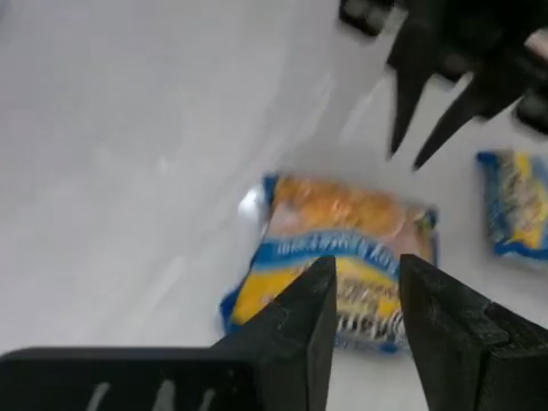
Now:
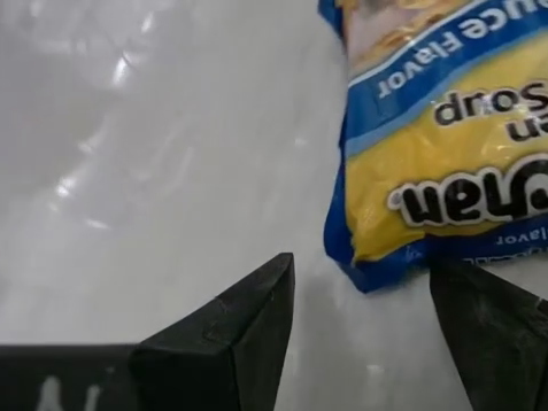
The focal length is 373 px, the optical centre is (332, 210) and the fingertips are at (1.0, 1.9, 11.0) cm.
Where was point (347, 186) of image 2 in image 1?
[244, 285]
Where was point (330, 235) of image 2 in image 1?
[226, 303]
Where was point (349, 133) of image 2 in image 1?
[256, 261]
